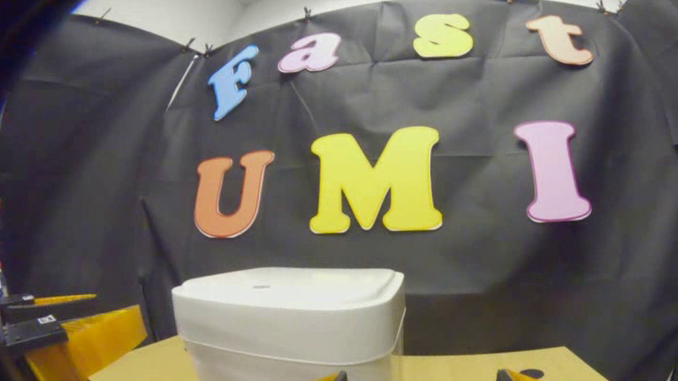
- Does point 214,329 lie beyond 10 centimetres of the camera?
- Yes
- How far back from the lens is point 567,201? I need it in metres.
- 0.559 metres
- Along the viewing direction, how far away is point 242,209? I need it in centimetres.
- 92.8 centimetres
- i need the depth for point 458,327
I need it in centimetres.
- 61.5 centimetres
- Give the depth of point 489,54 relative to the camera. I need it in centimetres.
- 77.2 centimetres
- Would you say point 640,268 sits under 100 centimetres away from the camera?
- Yes
